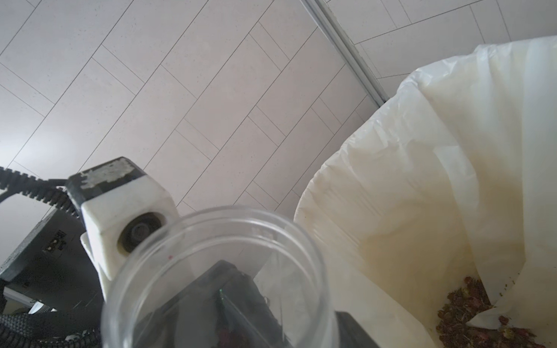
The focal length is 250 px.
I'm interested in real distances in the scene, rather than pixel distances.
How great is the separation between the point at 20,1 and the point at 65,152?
30.9cm

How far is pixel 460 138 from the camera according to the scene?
28.2 cm

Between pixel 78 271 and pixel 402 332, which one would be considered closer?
pixel 78 271

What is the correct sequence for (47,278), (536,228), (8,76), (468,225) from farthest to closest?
(8,76)
(468,225)
(536,228)
(47,278)

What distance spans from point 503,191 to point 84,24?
779mm

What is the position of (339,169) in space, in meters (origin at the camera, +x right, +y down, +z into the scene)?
(0.067, -0.004, 0.303)

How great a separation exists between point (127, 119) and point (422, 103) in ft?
2.058

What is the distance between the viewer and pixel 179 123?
65.3 centimetres

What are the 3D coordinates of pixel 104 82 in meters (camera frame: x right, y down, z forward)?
(-0.422, -0.205, 0.565)

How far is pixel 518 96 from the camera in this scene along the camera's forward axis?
0.765 feet

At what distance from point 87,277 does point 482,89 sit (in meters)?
0.360

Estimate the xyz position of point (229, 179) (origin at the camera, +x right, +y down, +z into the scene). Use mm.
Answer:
(-153, 17, 745)

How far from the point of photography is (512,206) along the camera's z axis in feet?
0.961

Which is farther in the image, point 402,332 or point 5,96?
point 5,96

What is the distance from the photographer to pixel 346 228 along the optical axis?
316 millimetres

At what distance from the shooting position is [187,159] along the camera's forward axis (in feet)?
2.253

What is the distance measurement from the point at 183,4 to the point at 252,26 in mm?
175

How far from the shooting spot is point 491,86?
0.246 m

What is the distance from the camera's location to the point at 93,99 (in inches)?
22.22

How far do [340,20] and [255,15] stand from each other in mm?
221

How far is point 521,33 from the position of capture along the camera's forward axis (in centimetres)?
47.3

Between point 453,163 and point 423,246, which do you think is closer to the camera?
point 453,163

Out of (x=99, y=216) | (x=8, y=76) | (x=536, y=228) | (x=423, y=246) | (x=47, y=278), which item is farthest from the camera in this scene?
(x=8, y=76)
